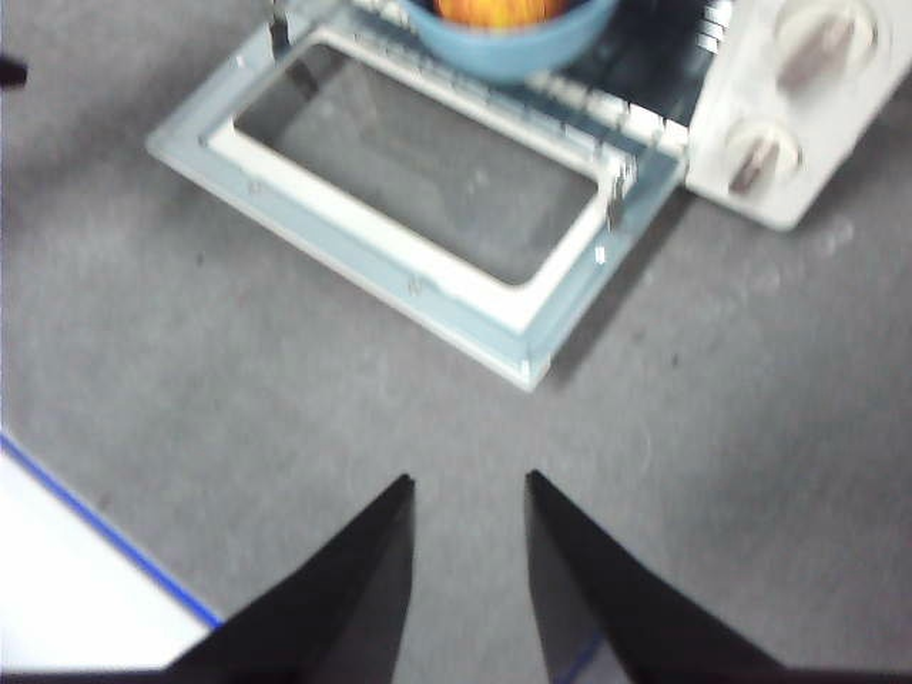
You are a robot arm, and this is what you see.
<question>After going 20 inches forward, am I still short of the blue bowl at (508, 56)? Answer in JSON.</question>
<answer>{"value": false}</answer>
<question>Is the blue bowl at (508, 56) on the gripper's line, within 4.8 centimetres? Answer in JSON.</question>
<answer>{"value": false}</answer>
